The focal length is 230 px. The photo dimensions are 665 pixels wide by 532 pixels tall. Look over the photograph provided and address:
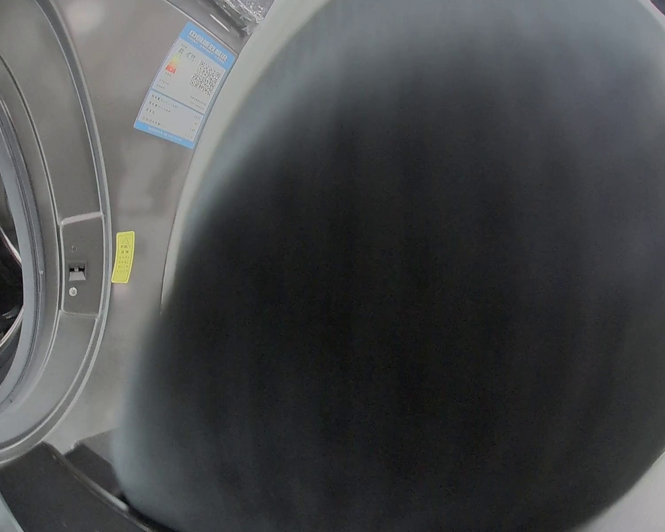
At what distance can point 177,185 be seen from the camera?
207mm

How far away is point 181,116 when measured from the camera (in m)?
0.174

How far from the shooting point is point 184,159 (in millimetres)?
200

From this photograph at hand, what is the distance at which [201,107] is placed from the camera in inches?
7.31

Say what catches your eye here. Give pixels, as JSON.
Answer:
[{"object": "dark cloth", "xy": [442, 279]}]
